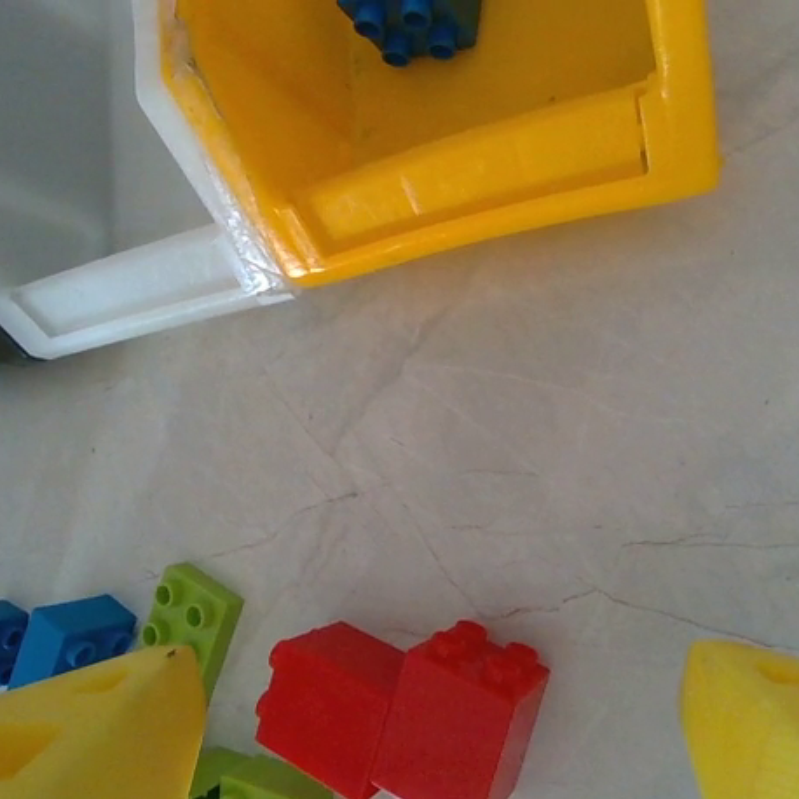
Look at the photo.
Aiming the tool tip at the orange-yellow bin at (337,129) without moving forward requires 31 millimeters left and 60 millimeters up.
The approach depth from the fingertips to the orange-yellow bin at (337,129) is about 170 millimeters.
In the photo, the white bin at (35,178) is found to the left of the gripper.
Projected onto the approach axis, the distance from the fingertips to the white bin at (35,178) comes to 199 millimeters.
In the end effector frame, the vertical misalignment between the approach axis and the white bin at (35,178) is 42 millimeters up.
